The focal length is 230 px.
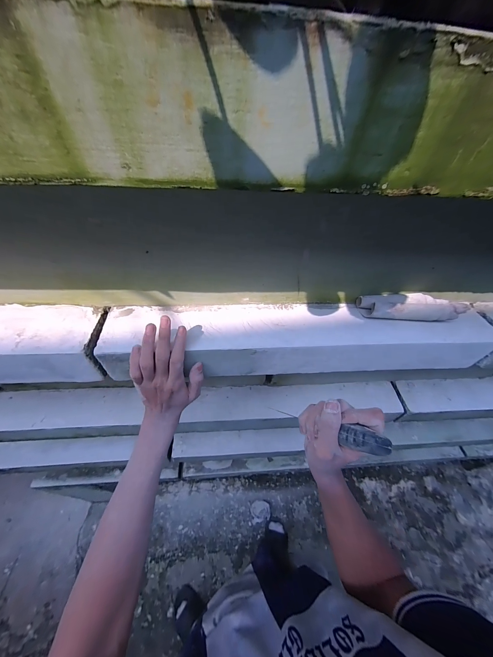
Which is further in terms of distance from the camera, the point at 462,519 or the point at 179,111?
the point at 462,519

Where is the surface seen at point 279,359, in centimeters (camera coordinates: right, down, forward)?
(5.0, 4.6, 35.1)

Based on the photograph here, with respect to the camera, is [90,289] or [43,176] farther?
[90,289]

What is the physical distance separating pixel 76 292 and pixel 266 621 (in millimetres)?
554

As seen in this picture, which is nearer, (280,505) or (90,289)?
(90,289)

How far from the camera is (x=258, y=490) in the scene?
1312mm

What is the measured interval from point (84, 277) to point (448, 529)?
1.95m

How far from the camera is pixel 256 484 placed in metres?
1.33

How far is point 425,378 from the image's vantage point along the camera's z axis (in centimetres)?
62.1

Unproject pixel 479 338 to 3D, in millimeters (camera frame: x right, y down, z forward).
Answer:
(361, 15, 364)

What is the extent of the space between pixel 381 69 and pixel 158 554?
1.67m

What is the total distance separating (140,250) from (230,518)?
1438mm

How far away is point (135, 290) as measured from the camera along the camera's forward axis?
0.34m

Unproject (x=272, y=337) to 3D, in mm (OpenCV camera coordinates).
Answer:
(38, 13, 342)

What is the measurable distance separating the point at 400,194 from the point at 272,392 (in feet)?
1.61

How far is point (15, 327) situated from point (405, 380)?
2.670ft

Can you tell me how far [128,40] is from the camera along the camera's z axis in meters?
0.11

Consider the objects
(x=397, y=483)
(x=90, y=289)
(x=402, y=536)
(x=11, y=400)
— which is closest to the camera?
(x=90, y=289)

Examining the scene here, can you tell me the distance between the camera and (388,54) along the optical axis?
0.394 feet

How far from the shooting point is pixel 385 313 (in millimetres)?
357

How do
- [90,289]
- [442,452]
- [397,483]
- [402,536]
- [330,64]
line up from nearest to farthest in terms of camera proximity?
[330,64]
[90,289]
[442,452]
[402,536]
[397,483]

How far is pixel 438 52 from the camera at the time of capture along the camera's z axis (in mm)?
121

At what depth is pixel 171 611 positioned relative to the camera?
3.294ft
